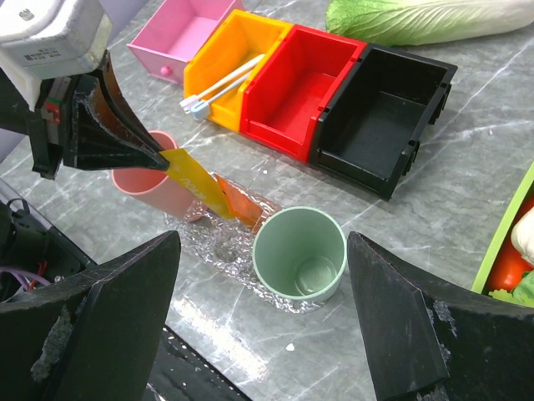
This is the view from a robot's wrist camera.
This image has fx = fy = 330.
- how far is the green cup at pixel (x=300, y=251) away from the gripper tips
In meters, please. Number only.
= 0.251
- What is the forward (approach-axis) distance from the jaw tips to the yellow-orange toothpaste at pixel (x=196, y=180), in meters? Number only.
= 0.151
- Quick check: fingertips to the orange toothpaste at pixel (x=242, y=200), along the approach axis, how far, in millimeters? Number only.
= 139
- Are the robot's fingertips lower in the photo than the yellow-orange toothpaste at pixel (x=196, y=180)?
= yes
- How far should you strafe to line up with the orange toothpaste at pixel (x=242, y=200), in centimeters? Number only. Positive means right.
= -2.8
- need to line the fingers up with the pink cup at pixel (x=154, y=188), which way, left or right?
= left
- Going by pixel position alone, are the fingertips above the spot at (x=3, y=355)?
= yes
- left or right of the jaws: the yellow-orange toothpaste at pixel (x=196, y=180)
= left
